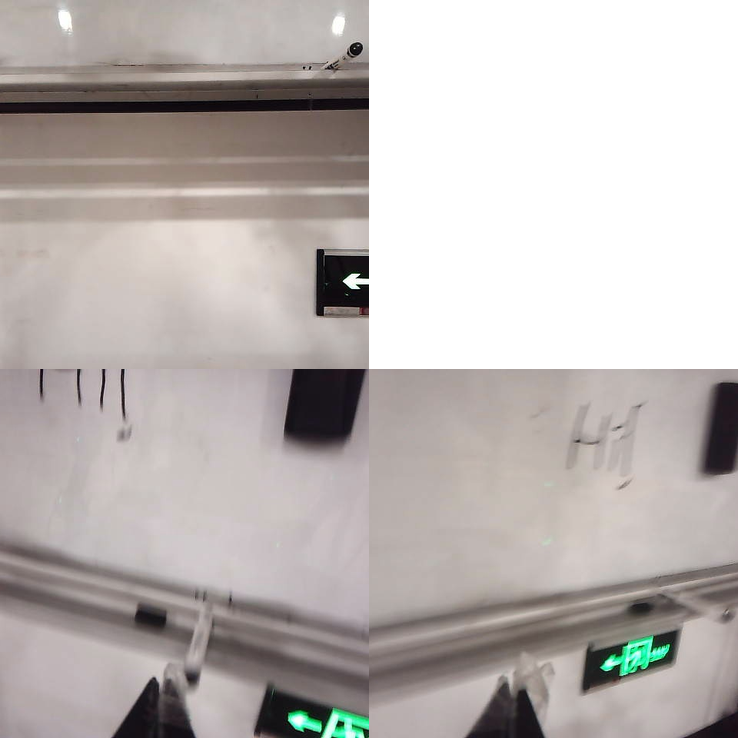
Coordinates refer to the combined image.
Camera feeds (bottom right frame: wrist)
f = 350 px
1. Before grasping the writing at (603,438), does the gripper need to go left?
no
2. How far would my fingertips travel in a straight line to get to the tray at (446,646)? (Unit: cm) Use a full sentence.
The Euclidean distance from the gripper fingertips to the tray at (446,646) is 34.3 cm.
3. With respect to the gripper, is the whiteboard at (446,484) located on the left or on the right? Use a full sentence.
The lateral correction needed for the whiteboard at (446,484) is to the left.
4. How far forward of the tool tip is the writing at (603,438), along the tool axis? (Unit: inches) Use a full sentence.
The fingertips would draw even with the writing at (603,438) after a forward move of 15.0 in.
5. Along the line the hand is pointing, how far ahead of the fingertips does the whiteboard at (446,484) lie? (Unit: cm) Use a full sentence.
Projected onto the approach axis, the distance from the fingertips to the whiteboard at (446,484) comes to 28.1 cm.
